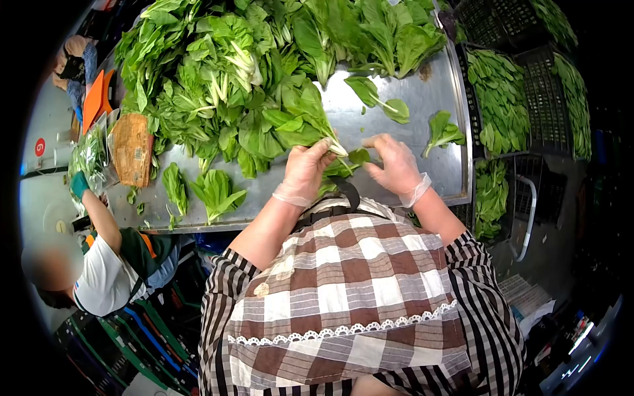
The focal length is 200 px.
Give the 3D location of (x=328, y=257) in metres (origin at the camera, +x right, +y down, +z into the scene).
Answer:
(0.000, 0.066, 0.231)

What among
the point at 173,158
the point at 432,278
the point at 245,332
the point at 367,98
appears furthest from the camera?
the point at 173,158

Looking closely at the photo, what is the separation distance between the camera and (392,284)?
0.19m

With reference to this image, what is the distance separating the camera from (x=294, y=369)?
0.13 meters

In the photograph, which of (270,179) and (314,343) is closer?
(314,343)

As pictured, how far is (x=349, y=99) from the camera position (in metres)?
0.46

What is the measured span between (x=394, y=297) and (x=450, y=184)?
0.44 metres

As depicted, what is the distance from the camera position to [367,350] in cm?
14.2

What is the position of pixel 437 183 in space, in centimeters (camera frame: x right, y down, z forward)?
(30.0, -4.6, 49.7)

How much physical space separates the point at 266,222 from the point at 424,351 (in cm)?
28.6

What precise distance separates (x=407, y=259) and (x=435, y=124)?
1.342 ft

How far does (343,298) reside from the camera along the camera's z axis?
18.7cm

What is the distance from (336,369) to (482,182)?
3.107ft

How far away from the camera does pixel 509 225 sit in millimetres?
679

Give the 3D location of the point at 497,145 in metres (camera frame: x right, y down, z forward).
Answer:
(0.624, -0.203, 0.529)

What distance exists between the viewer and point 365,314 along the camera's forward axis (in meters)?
0.17

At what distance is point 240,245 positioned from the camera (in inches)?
12.10

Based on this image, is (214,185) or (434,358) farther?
(214,185)

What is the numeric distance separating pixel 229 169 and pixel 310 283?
0.44m

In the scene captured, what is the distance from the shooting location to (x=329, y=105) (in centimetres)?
46.5

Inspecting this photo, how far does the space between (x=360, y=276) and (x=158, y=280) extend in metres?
0.86

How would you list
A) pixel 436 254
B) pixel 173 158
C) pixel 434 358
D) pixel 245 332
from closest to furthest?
pixel 434 358 < pixel 245 332 < pixel 436 254 < pixel 173 158
